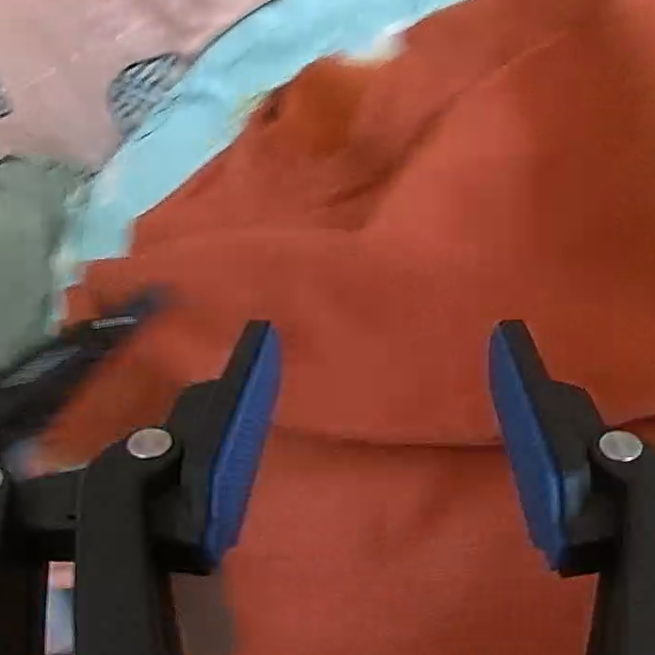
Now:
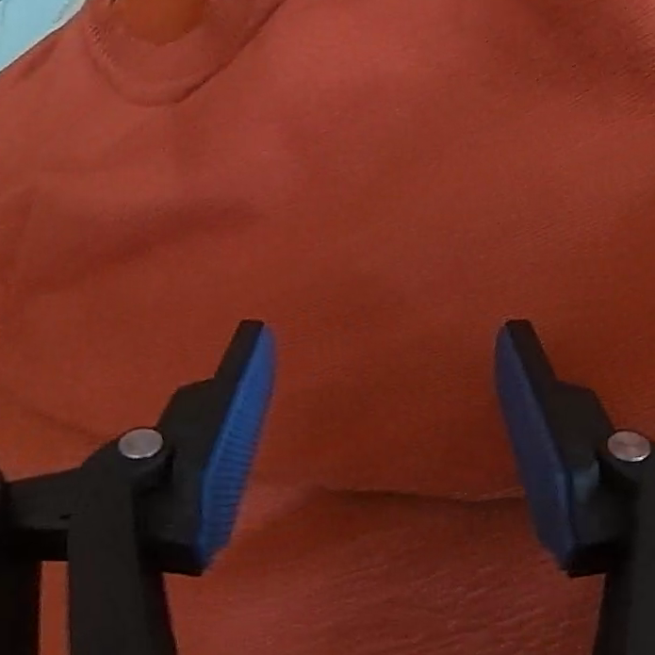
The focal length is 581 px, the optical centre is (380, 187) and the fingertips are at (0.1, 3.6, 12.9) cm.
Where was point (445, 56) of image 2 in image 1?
[526, 160]
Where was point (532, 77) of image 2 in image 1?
[584, 171]
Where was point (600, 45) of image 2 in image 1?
[629, 140]
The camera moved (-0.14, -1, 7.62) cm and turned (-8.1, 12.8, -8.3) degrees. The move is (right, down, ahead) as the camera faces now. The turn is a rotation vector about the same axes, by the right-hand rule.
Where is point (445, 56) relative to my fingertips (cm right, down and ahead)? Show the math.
Same point in image 1: (526, 160)
Lens distortion: too large to triangulate
Depth by eye ≈ 17.4 cm
Right of the camera = (x − centre x) × depth / focal length = (445 − 380) × 17.4 / 581 = 1.9 cm
Down from the camera = (y − centre y) × depth / focal length = (56 − 187) × 17.4 / 581 = -3.9 cm
From the fingertips = (right, down, depth) − fingertips = (1.9, -3.9, 17.4) − (0.1, 3.6, 12.9) = (1.8, -7.5, 4.5) cm
Would closing now pinch that exact spot? no
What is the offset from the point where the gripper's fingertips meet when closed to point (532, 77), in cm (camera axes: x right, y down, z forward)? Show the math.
Same point in image 1: (584, 171)
Lens distortion: too large to triangulate
Depth by eye ≈ 15.7 cm
Right of the camera ≈ 4.3 cm
Down from the camera ≈ -3.1 cm
From the fingertips = (right, down, depth) − fingertips = (4.3, -3.1, 15.7) − (0.1, 3.6, 12.9) = (4.2, -6.7, 2.8) cm
Would closing now pinch that exact spot? no
